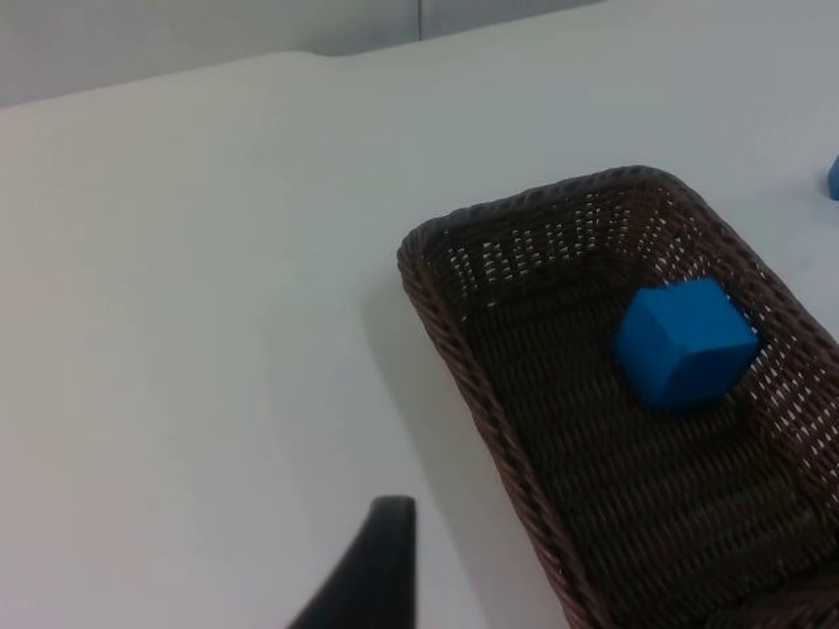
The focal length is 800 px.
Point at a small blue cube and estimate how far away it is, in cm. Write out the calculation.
Location: (686, 343)
Edges: (651, 288), (718, 399)
Apparent size = √((718 - 651)² + (399 - 288)²) = 130 px
Physical size ≈ 7.6 cm
Depth = focal length × physical size / apparent size = 800 × 7.6 / 130 = 46.8 cm
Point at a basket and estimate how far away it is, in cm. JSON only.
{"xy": [695, 518], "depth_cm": 42.5}
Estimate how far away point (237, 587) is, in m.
0.406
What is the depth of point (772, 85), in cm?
71.0
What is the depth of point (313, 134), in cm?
66.0
